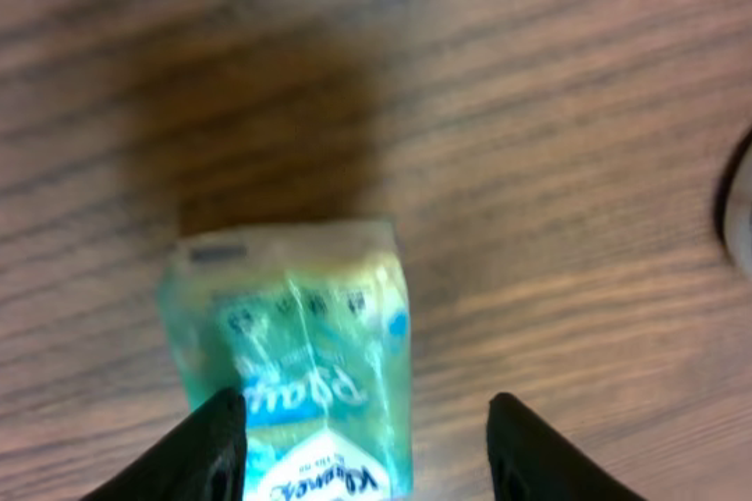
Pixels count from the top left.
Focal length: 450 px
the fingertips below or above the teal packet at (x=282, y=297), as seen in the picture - Below.
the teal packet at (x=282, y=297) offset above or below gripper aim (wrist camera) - Up 2.8 centimetres.
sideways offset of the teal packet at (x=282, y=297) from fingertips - Left 1.8 centimetres.
